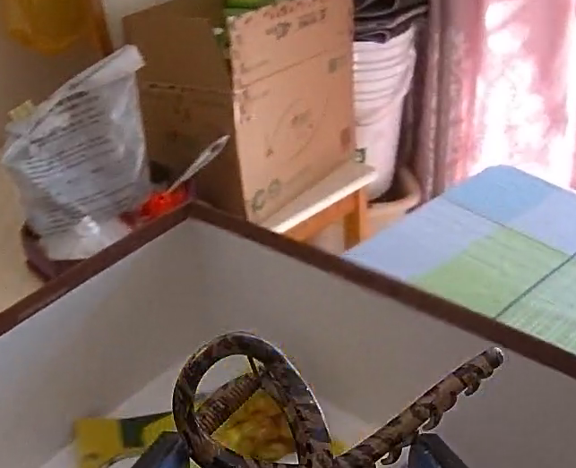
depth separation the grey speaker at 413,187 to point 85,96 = can't see any grey speaker
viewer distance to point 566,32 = 54 in
